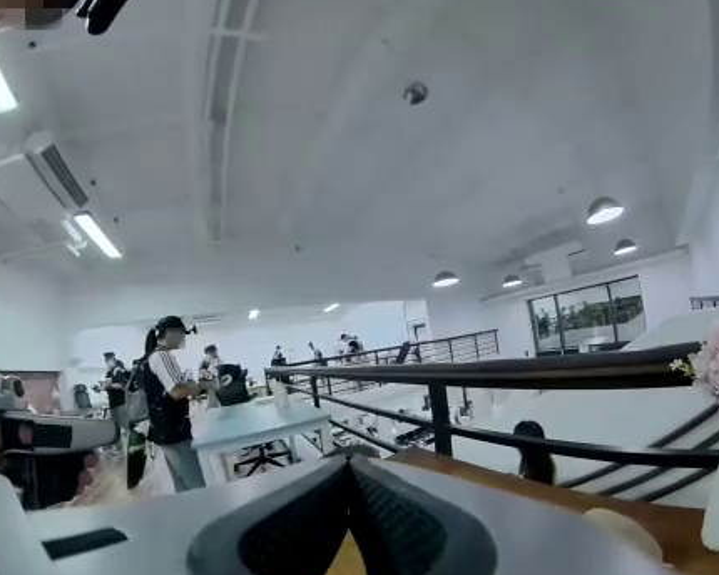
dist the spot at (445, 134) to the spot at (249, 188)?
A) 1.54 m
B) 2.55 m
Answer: B) 2.55 m
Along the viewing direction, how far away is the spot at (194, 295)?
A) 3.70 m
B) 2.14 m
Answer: A) 3.70 m
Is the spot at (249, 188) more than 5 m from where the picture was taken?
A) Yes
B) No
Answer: B) No
